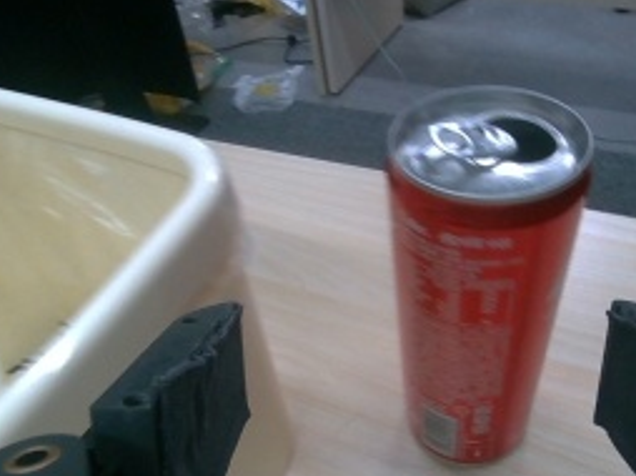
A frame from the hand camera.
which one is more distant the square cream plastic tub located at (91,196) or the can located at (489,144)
the square cream plastic tub
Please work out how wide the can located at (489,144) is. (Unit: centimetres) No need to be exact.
5 cm
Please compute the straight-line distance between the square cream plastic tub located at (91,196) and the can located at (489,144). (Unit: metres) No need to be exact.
0.14 m
